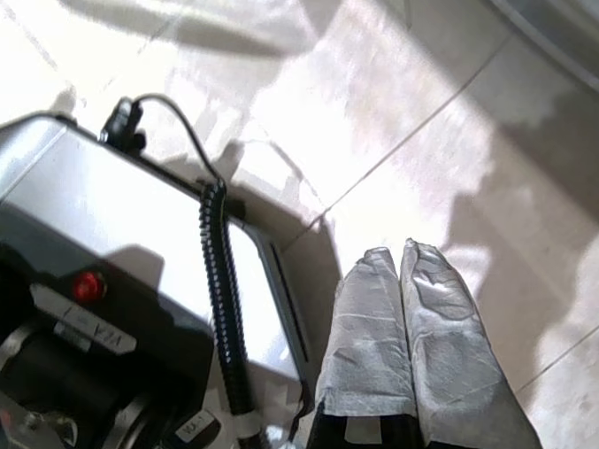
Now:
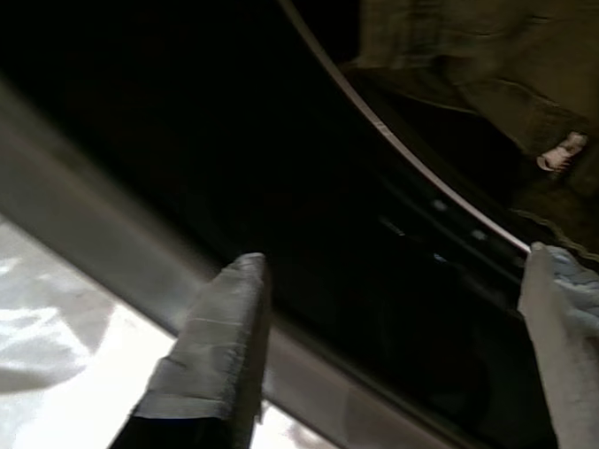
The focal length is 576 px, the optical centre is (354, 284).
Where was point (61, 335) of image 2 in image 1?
[299, 17]
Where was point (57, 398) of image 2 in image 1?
[289, 69]
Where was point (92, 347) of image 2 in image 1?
[320, 31]
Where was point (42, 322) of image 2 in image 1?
[287, 5]
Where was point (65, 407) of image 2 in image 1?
[293, 76]
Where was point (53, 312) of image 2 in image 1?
out of view
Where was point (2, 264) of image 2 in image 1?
out of view
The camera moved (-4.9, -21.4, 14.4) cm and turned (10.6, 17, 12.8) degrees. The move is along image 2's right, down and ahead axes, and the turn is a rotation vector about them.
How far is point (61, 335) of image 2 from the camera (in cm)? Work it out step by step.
Same point in image 1: (299, 17)
Lens distortion: small
With the camera's turn undone = (299, 17) rotated by (-10.6, -17, -12.8) degrees = (77, 158)
Disparity in y = 158 - 335 = -177 px
Pixels from centre = 158 - 284 = -126 px
Depth = (focal length · move down - pixels from centre · move ahead) / disparity = (576 · (-21.4) - (-126) · 14.4) / (-177) = (-12326.4 - (-1814.4)) / (-177) = -10512 / (-177) = 59.4 cm
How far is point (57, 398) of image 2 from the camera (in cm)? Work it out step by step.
Same point in image 1: (289, 69)
Lens distortion: small
With the camera's turn undone = (289, 69) rotated by (-10.6, -17, -12.8) degrees = (75, 210)
Disparity in y = 210 - 398 = -188 px
Pixels from centre = 210 - 284 = -74 px
Depth = (focal length · move down - pixels from centre · move ahead) / disparity = (576 · (-21.4) - (-74) · 14.4) / (-188) = (-12326.4 - (-1065.6)) / (-188) = -11260.8 / (-188) = 59.9 cm
